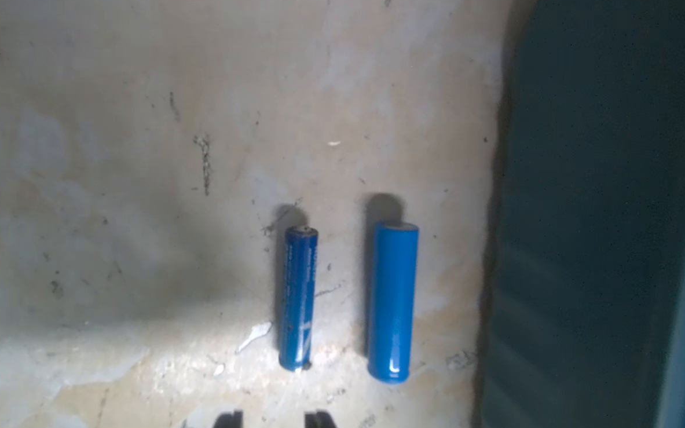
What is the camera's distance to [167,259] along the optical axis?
11.1 cm

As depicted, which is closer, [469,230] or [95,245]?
[95,245]

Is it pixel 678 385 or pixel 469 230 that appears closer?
pixel 678 385

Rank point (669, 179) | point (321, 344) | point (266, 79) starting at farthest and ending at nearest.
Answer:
point (321, 344) > point (266, 79) > point (669, 179)

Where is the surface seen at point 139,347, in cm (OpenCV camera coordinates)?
(-6.3, 3.9, 11.3)

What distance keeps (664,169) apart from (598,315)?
0.034 metres

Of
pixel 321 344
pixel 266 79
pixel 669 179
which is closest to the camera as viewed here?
pixel 669 179

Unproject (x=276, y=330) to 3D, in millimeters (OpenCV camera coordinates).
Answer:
(-22, 36, 127)

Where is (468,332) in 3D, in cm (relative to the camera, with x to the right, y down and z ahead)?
(4.5, 4.1, 15.3)

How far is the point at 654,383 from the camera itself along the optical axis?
0.087 meters

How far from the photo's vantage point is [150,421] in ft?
0.387

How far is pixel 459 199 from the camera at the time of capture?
0.141m

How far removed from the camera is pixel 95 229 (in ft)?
0.338

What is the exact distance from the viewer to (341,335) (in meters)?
0.135

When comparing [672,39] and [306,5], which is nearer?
[672,39]

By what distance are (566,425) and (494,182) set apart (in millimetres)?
70

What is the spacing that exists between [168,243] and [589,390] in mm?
115

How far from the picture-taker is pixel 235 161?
0.371 ft

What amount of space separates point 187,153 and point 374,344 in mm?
82

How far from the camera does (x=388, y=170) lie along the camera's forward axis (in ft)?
0.427

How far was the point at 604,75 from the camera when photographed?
0.328ft

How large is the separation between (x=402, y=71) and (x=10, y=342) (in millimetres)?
140

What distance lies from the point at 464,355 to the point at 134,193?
128 mm
